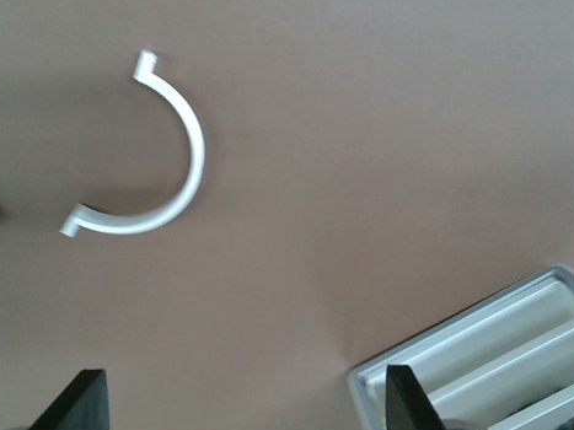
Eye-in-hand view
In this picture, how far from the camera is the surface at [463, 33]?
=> 44.8 cm.
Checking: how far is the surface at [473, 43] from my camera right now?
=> About 45.2 cm from the camera.
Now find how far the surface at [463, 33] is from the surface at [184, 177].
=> approx 30.2 cm
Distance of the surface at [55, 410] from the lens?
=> It's about 12.4 cm away.
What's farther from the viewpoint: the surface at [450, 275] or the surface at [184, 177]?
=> The surface at [450, 275].
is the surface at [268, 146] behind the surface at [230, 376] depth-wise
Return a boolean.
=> false
